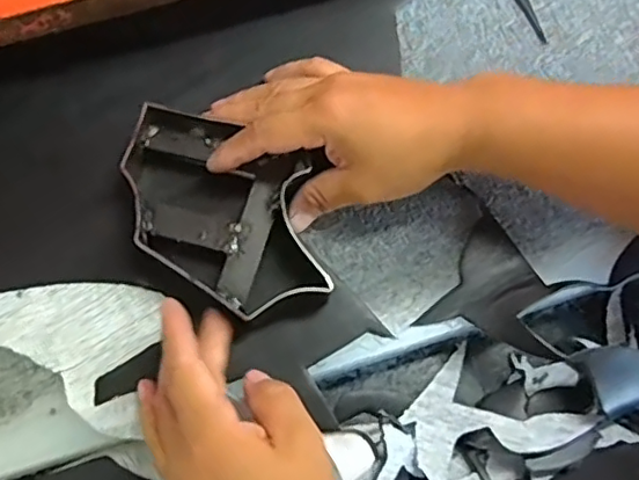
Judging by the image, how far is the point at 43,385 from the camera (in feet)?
1.217

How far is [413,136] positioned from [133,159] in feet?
0.579

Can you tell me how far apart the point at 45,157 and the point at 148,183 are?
0.217 feet

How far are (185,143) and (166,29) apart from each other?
104mm

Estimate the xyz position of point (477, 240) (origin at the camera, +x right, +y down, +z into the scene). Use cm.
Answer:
(9.8, 0.0, 40.4)

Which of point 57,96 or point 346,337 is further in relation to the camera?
point 57,96

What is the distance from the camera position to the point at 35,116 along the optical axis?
1.370 ft

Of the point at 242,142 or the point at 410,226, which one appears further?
the point at 410,226

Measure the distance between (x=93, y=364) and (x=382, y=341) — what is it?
0.550 feet

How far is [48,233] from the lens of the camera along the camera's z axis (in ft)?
1.291

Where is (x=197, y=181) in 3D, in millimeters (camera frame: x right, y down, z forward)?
(-77, -37, 411)

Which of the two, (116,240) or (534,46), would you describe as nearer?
(116,240)

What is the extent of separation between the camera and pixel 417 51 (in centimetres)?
44.3

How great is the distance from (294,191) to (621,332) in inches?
8.98

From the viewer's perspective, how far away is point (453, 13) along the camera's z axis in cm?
45.3

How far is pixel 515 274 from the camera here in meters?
0.393

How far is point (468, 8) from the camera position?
454 millimetres

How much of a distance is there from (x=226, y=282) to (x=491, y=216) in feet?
0.554

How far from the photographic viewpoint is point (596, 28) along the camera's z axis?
45.2 centimetres

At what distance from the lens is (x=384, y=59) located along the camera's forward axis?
437 mm

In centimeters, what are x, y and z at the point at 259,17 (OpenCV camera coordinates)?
(-4.2, -15.6, 45.8)
